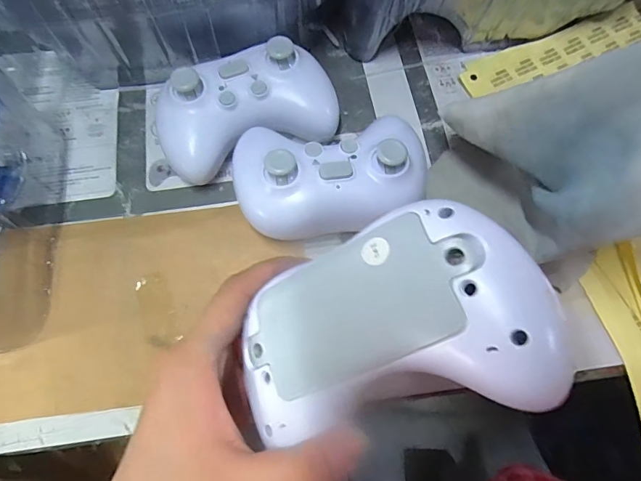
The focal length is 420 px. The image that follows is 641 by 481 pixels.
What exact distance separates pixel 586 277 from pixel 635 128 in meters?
0.106

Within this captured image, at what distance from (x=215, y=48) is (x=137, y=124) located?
0.243 feet

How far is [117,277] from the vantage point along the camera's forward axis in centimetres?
24.4

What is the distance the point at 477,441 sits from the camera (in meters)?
0.376

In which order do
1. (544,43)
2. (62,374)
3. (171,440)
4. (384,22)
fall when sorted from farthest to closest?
(544,43) → (384,22) → (62,374) → (171,440)

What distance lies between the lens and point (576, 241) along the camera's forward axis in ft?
0.664

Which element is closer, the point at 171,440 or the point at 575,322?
the point at 171,440

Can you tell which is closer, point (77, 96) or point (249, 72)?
point (249, 72)

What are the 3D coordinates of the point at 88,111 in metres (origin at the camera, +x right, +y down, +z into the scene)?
(-0.163, -0.090, 0.291)

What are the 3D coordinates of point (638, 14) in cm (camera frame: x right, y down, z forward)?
(22.7, -16.2, 31.3)

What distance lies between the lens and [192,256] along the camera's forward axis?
253 millimetres

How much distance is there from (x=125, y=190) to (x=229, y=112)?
0.086m

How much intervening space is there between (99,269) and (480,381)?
8.49 inches

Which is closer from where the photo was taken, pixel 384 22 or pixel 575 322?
pixel 575 322

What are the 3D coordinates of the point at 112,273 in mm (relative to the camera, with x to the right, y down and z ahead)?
(-123, 19, 245)

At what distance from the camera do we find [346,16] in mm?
287

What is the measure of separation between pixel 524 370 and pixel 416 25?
0.286 meters

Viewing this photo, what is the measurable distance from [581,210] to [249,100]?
0.184 metres

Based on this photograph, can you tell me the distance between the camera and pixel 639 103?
0.169m

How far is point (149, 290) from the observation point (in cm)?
24.2

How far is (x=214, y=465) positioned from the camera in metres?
0.140

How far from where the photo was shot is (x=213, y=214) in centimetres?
26.3

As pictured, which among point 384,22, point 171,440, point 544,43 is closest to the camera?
point 171,440
